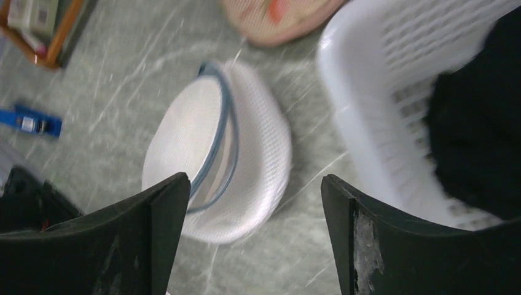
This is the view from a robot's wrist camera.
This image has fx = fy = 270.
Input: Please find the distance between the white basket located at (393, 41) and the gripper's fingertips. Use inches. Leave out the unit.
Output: 5.4
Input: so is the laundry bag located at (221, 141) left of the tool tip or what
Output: yes
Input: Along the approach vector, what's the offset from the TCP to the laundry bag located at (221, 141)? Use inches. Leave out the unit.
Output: 2.9
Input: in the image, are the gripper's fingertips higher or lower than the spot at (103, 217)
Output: higher
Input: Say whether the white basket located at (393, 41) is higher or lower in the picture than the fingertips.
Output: higher
